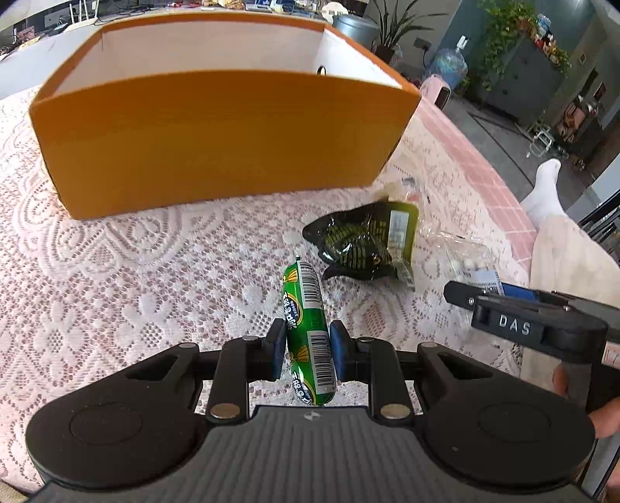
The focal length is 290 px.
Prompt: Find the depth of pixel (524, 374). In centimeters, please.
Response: About 21.2cm

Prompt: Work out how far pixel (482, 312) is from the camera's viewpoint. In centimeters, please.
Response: About 14.7cm

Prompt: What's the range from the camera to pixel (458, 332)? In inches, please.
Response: About 8.6in

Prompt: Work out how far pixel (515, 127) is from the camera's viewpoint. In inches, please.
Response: About 91.6in

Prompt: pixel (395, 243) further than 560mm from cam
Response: No

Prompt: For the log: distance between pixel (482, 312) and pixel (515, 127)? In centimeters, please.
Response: About 337.3cm

